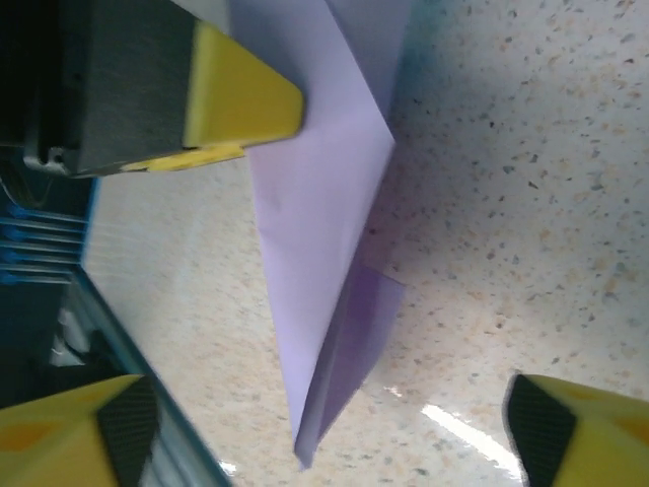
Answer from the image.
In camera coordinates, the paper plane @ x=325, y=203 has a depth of 13 cm.
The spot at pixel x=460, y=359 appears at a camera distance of 16 cm.
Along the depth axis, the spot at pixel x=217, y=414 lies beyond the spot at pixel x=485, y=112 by 12 cm.
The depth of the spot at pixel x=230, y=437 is 27 cm.
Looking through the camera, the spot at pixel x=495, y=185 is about 16 cm away.
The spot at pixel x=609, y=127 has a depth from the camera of 13 cm.
